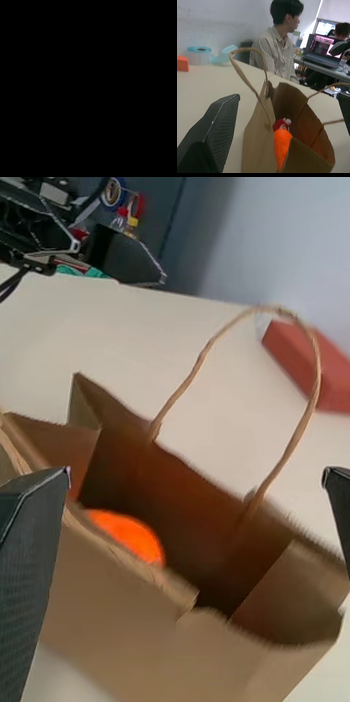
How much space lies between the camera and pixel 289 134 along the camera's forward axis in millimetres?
264

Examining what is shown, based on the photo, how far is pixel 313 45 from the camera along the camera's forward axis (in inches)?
50.18

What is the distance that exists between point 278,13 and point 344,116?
1.013m

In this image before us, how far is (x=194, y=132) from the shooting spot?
62 mm

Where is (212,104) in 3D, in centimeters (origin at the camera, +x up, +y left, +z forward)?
(-1.0, 2.7, 7.8)

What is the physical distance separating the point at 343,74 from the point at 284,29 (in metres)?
0.580

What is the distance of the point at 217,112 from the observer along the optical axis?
0.071 metres

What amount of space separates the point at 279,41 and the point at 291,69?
0.231 m

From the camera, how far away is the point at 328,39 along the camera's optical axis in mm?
1203

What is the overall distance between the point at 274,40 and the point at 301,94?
759mm

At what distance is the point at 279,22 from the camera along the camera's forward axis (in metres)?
0.992

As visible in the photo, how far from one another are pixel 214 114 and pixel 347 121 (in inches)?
3.16

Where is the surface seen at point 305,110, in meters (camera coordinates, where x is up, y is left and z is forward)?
(-0.054, -0.093, 0.309)

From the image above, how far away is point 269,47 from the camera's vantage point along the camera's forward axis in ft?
3.289

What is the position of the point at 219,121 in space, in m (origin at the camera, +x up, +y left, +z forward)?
(-0.017, 0.021, 0.069)

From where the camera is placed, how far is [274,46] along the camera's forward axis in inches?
39.66

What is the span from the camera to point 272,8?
97.5cm

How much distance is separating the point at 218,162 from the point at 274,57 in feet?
3.298
